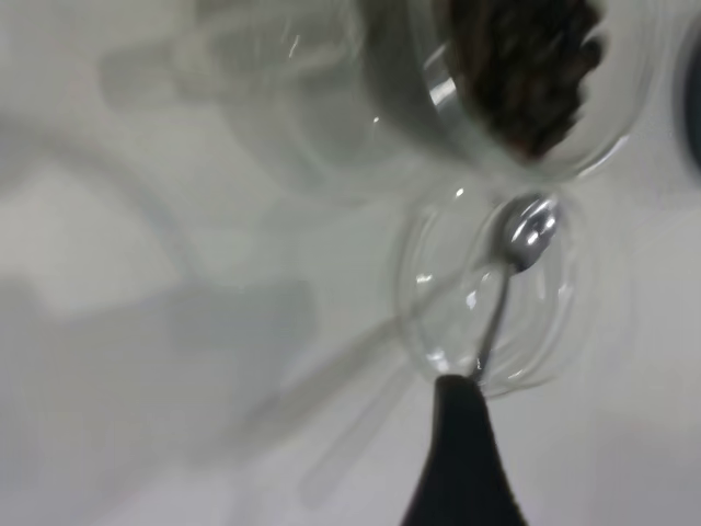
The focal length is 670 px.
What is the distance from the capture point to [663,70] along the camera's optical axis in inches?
12.81

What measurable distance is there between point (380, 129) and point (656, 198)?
172mm

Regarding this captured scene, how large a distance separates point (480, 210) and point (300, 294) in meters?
0.085

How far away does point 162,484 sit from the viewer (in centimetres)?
20.2

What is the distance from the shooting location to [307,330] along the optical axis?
22.4cm

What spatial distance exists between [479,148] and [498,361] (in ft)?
0.289

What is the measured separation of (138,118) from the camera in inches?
7.31

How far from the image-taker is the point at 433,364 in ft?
0.849

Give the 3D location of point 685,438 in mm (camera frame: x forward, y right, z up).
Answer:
(371, 179, -92)

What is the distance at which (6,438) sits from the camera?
0.176 metres

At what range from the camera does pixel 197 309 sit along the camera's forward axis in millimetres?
202

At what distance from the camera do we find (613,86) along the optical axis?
0.999 feet

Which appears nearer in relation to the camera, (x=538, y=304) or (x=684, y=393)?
(x=538, y=304)

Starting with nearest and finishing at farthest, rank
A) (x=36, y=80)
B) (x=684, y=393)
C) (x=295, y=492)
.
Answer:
(x=36, y=80) → (x=295, y=492) → (x=684, y=393)

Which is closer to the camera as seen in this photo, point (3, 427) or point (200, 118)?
point (3, 427)

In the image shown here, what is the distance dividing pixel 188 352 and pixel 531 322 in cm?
15.3

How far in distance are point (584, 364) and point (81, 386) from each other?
0.222 metres

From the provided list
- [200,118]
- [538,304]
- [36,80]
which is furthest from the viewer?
[538,304]

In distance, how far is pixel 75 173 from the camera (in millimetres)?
178

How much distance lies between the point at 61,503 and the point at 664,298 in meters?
0.290

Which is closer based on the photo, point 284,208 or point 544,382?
point 284,208

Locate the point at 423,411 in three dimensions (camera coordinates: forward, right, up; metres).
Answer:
(0.259, 0.025, -0.054)

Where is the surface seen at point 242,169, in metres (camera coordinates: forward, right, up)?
(0.205, -0.035, 0.031)
